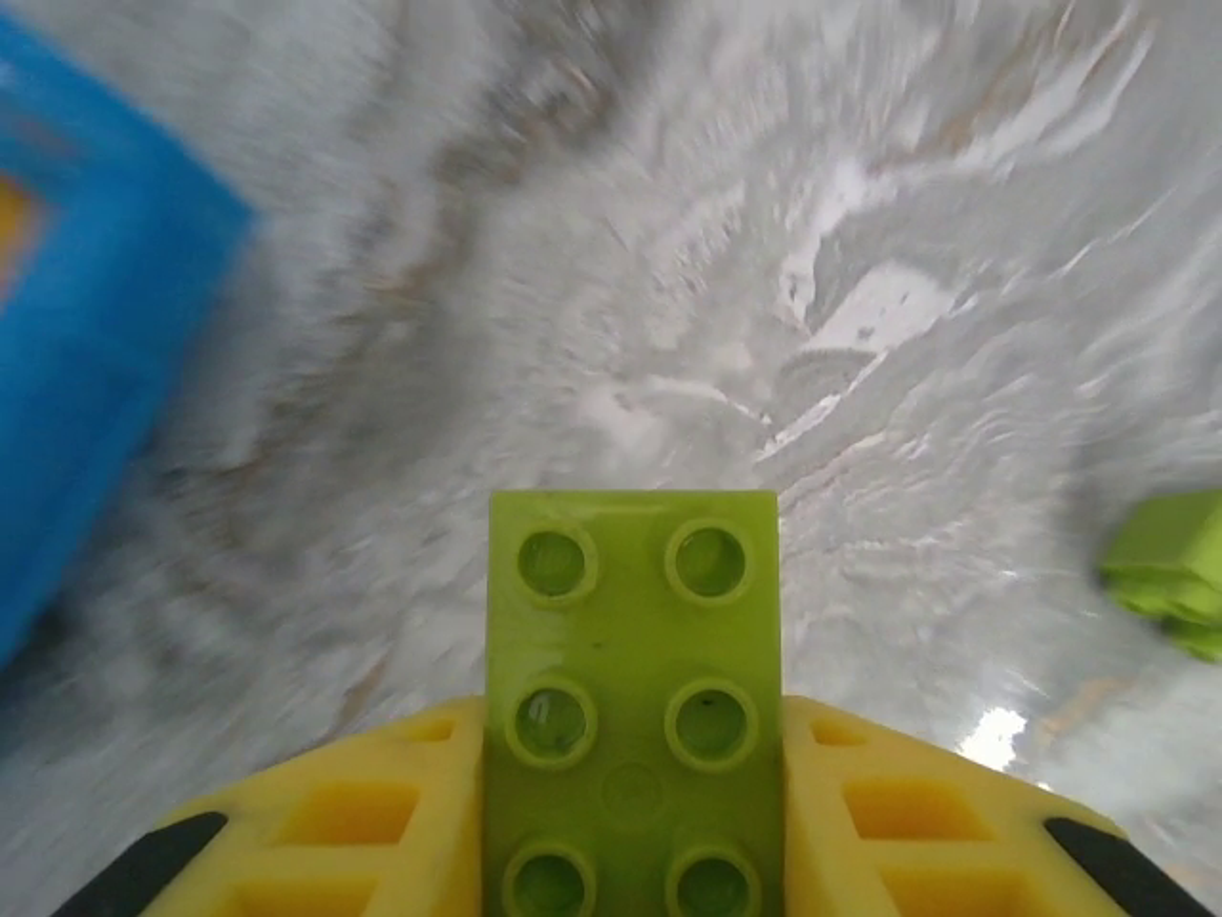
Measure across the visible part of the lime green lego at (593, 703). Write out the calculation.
Physical span ~ 3.1 cm
Opposite edges: (487, 703), (779, 703)
Span in the image = 779 - 487 = 292 px
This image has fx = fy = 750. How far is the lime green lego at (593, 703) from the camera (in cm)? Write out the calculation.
Depth = focal length * physical span / span in the image = 750 * 3.1 / 292 = 8.0 cm
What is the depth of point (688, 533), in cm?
8.0
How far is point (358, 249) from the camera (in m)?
0.19
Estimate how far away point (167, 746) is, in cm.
17.3
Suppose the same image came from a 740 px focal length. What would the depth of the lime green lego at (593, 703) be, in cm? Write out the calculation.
Depth = focal length * physical span / span in the image = 740 * 3.1 / 292 = 7.9 cm
